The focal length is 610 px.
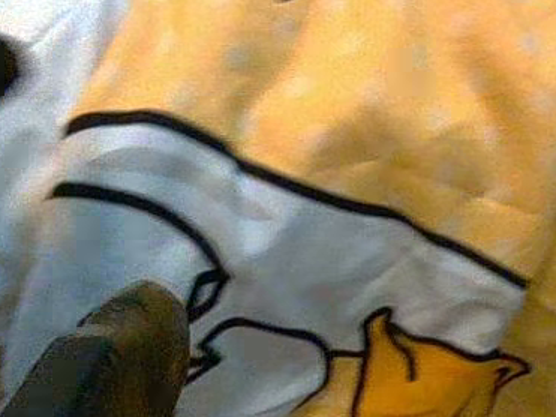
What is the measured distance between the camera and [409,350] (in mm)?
310

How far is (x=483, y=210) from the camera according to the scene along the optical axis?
0.274 m

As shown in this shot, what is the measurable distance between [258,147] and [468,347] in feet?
0.497

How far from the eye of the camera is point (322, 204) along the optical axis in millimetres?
262

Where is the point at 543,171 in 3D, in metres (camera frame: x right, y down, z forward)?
(0.122, -0.017, 0.268)

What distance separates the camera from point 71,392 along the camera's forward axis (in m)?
0.068

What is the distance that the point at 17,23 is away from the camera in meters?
0.292

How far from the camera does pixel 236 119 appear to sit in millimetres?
256

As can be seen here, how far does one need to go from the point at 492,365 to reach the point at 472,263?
3.42 inches

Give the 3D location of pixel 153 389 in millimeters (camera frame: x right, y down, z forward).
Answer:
(-18, 26, 86)

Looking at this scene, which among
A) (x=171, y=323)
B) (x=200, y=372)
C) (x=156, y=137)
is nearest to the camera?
(x=171, y=323)

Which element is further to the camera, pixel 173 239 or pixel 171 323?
pixel 173 239

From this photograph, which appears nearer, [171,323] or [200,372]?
[171,323]

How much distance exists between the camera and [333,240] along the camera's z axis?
270mm

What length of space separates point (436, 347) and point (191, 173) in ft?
0.509

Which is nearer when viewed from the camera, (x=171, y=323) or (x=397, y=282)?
(x=171, y=323)

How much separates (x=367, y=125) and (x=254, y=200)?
0.058 metres

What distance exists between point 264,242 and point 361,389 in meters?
0.121

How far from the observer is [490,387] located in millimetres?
356

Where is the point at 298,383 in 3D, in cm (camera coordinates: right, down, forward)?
(1.2, 9.7, 32.7)

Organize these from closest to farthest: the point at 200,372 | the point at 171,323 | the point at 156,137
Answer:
the point at 171,323
the point at 156,137
the point at 200,372

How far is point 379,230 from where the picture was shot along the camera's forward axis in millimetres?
274

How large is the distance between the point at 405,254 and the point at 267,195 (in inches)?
2.90
